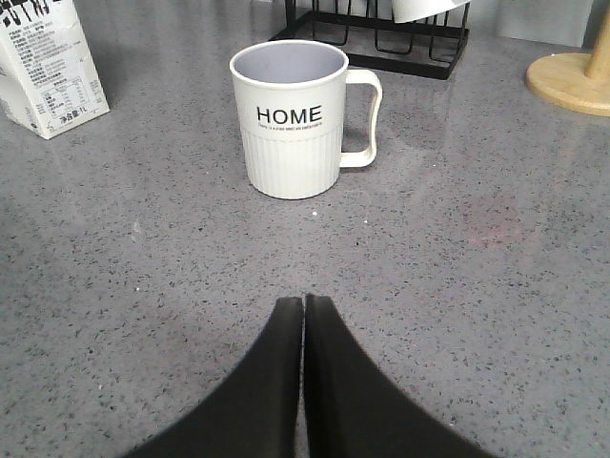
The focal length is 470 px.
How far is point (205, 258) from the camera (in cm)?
32.1
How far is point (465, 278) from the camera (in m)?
0.30
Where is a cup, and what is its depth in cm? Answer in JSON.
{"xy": [308, 128], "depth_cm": 32.7}
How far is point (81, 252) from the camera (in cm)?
33.0
